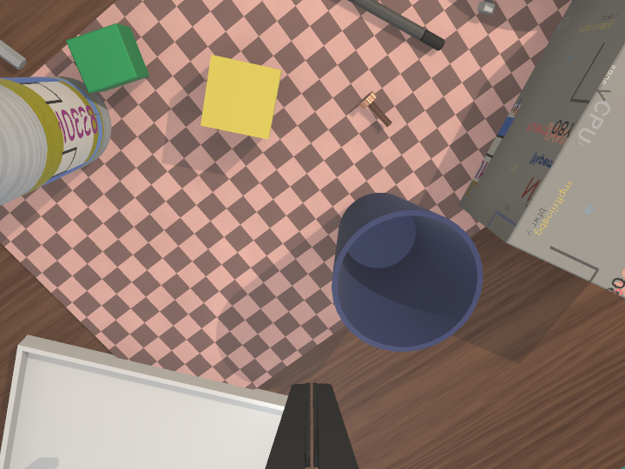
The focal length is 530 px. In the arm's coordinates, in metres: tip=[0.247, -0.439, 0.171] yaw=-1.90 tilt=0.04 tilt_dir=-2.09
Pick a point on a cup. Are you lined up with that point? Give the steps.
Cup: pixel (403, 274)
Where the gripper would land: (298, 217)
Error right in the picture: about 0.070 m
Error up in the picture: about -0.035 m
Picture right, in the arm's axes = (cos(yaw), sin(yaw)) = (cos(-1.90), sin(-1.90)) = (-0.323, -0.946)
Picture up, in the arm's axes = (-sin(yaw), cos(yaw)) = (0.946, -0.323)
Move = error right * picture right + error up * picture up = 0.070 * (-0.323, -0.946) + (-0.035) * (0.946, -0.323) = (-0.056, -0.055) m
Goal = tip + move = (0.247, -0.439) + (-0.056, -0.055) = (0.191, -0.494) m
Distance to move = sqrt((-0.056)^2 + (-0.055)^2) = 0.078 m
Lined up (within 0.02 m)? 0.078 >= 0.02, so no
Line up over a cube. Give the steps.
Cube: pixel (240, 96)
Where the gripper would land: (298, 217)
Error right in the picture: about -0.034 m
Error up in the picture: about 0.084 m
Picture right, in the arm's axes = (cos(yaw), sin(yaw)) = (cos(-1.90), sin(-1.90)) = (-0.323, -0.946)
Picture up, in the arm's axes = (-sin(yaw), cos(yaw)) = (0.946, -0.323)
Move = error right * picture right + error up * picture up = -0.034 * (-0.323, -0.946) + 0.084 * (0.946, -0.323) = (0.090, 0.005) m
Goal = tip + move = (0.247, -0.439) + (0.090, 0.005) = (0.337, -0.434) m
Distance to move = sqrt(0.090^2 + 0.005^2) = 0.090 m
Lined up before the move (within 0.02 m)? 0.090 >= 0.02, so no
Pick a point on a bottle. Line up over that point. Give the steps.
Bottle: pixel (47, 131)
Where the gripper would land: (298, 217)
Error right in the picture: about -0.122 m
Error up in the picture: about 0.070 m
Picture right, in the arm's axes = (cos(yaw), sin(yaw)) = (cos(-1.90), sin(-1.90)) = (-0.323, -0.946)
Picture up, in the arm's axes = (-sin(yaw), cos(yaw)) = (0.946, -0.323)
Move = error right * picture right + error up * picture up = -0.122 * (-0.323, -0.946) + 0.070 * (0.946, -0.323) = (0.106, 0.093) m
Goal = tip + move = (0.247, -0.439) + (0.106, 0.093) = (0.353, -0.346) m
Distance to move = sqrt(0.106^2 + 0.093^2) = 0.141 m
Lined up before the move (within 0.02 m)? 0.141 >= 0.02, so no
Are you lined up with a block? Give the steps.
Block: pixel (108, 58)
Where the gripper would land: (298, 217)
Error right in the picture: about -0.110 m
Error up in the picture: about 0.104 m
Picture right, in the arm's axes = (cos(yaw), sin(yaw)) = (cos(-1.90), sin(-1.90)) = (-0.323, -0.946)
Picture up, in the arm's axes = (-sin(yaw), cos(yaw)) = (0.946, -0.323)
Move = error right * picture right + error up * picture up = -0.110 * (-0.323, -0.946) + 0.104 * (0.946, -0.323) = (0.134, 0.070) m
Goal = tip + move = (0.247, -0.439) + (0.134, 0.070) = (0.381, -0.369) m
Distance to move = sqrt(0.134^2 + 0.070^2) = 0.151 m
Lined up (within 0.02 m)? 0.151 >= 0.02, so no
